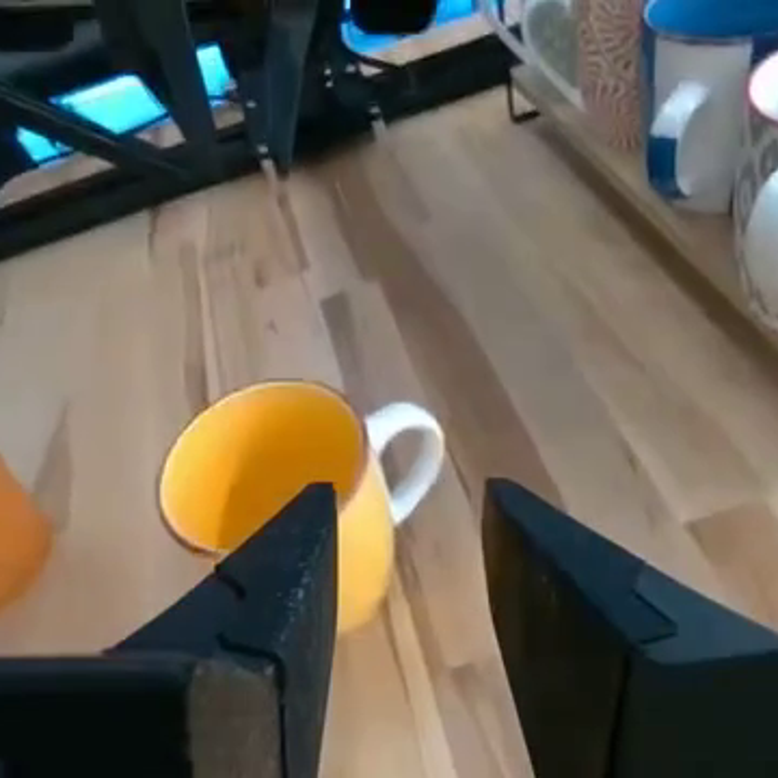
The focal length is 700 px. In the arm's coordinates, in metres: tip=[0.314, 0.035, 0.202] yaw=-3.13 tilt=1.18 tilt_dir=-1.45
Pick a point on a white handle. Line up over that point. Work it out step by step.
White handle: at (403, 418)
Spot straight below the gripper: below the picture
Offset right in the picture: about -0.020 m
Offset up in the picture: about 0.140 m
Picture right, in the arm's axes = (cos(yaw), sin(yaw)) = (cos(-3.13), sin(-3.13)) = (-1.000, -0.012)
Picture up, in the arm's axes = (-sin(yaw), cos(yaw)) = (0.012, -1.000)
Move = offset right * picture right + offset up * picture up = -0.020 * (-1.000, -0.012) + 0.140 * (0.012, -1.000) = (0.022, -0.140) m
Target = tip + move = (0.314, 0.035) + (0.022, -0.140) = (0.336, -0.105) m
Length of the move = sqrt(0.022^2 + (-0.140)^2) = 0.142 m
Lined up to begin with (within 0.02 m)? 0.142 >= 0.02, so no
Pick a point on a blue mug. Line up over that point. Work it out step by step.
Blue mug: at (709, 35)
Spot straight below the gripper: below the picture
Offset right in the picture: about 0.154 m
Offset up in the picture: about 0.298 m
Picture right, in the arm's axes = (cos(yaw), sin(yaw)) = (cos(-3.13), sin(-3.13)) = (-1.000, -0.012)
Picture up, in the arm's axes = (-sin(yaw), cos(yaw)) = (0.012, -1.000)
Move = offset right * picture right + offset up * picture up = 0.154 * (-1.000, -0.012) + 0.298 * (0.012, -1.000) = (-0.150, -0.300) m
Target = tip + move = (0.314, 0.035) + (-0.150, -0.300) = (0.164, -0.265) m
Length of the move = sqrt((-0.150)^2 + (-0.300)^2) = 0.335 m
Lined up to begin with (within 0.02 m)? 0.335 >= 0.02, so no
